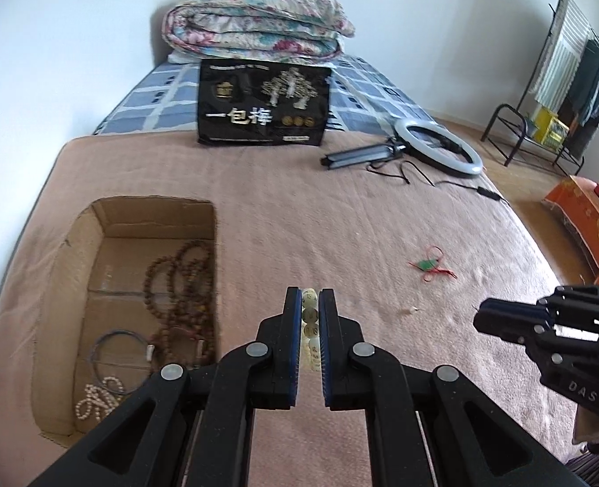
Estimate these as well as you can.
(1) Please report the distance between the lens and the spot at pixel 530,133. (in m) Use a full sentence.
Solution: The camera sees the spot at pixel 530,133 at a depth of 1.37 m.
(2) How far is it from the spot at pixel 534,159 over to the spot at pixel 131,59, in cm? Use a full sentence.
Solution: The vector from the spot at pixel 534,159 to the spot at pixel 131,59 has a length of 297 cm.
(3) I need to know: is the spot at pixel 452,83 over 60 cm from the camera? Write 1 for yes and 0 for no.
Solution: 1
